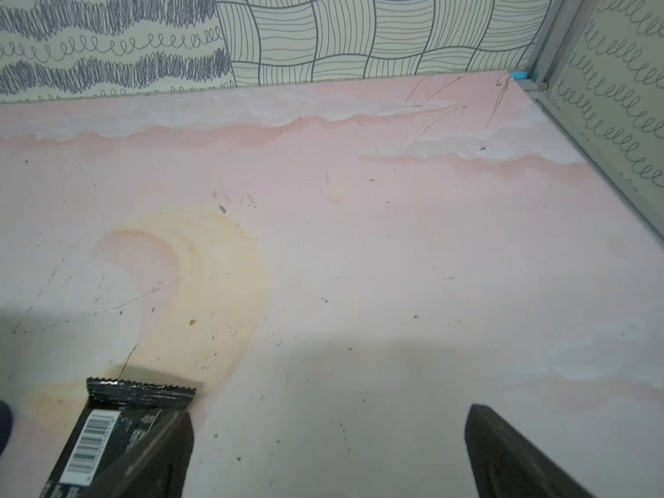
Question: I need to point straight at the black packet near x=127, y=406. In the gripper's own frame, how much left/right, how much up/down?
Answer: 9.8 cm to the left and 3.7 cm down

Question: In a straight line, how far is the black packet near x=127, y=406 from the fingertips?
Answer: 11.0 cm

